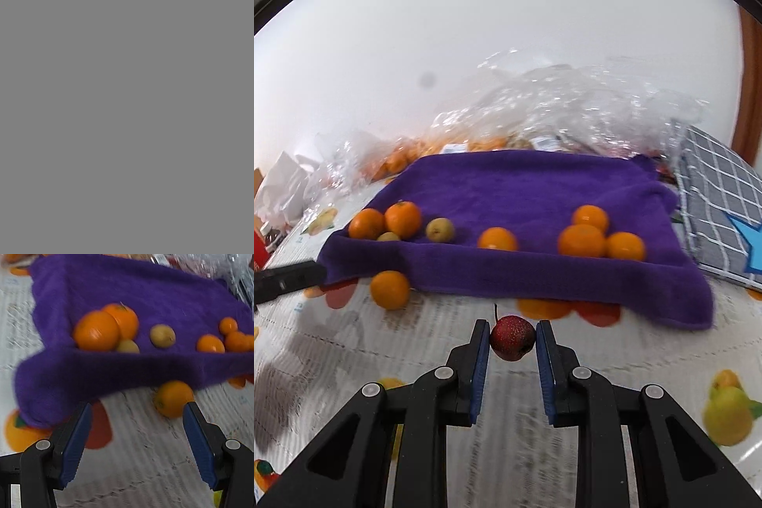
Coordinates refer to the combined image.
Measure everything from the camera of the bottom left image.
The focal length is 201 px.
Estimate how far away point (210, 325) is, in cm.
30.9
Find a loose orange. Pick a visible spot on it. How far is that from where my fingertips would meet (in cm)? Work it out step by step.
Where the fingertips would meet: pixel (137, 406), depth ≈ 13.1 cm
Loose orange: pixel (172, 399), depth ≈ 15.9 cm
Forward = object depth - fingertip depth = 15.9 - 13.1 = 2.8 cm
Right of the fingertips ≈ 2.9 cm
Down from the fingertips ≈ 0.2 cm
Total distance = √(forward² + right² + down²) = √(2.8² + 2.9² + 0.2²) = 4.0 cm
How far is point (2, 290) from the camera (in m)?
0.206
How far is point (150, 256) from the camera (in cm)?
35.7
